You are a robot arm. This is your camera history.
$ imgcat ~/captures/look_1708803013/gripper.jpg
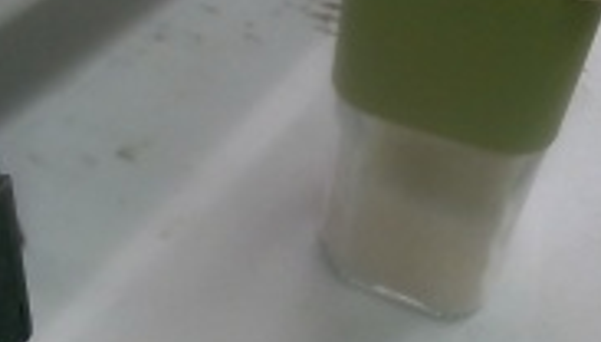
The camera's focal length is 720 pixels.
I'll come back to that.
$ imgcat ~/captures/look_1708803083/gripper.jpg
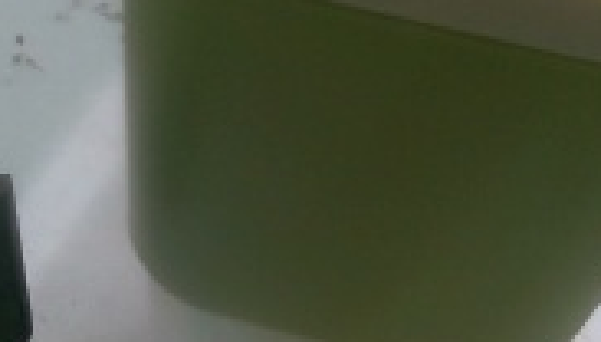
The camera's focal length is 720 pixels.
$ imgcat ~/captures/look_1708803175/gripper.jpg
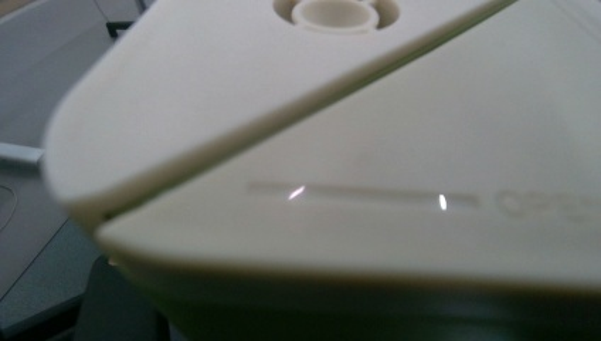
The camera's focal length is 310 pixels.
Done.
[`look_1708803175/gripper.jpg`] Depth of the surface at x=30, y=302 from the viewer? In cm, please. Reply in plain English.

The surface at x=30, y=302 is at a depth of 13.2 cm.

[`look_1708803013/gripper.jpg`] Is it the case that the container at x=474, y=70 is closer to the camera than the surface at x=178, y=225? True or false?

True.

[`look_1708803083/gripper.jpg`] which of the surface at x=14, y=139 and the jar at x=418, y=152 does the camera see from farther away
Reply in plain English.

Between the surface at x=14, y=139 and the jar at x=418, y=152, the greater distance from the camera belongs to the surface at x=14, y=139.

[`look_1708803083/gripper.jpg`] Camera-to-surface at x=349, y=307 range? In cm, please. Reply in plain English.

The range from the camera to the surface at x=349, y=307 is 8.0 cm.

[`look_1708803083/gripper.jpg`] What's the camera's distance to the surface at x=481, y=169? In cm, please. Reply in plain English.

The surface at x=481, y=169 sits 6.2 cm from the camera.

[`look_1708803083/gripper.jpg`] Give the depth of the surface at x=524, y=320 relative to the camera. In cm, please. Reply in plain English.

The surface at x=524, y=320 is at a depth of 7.7 cm.

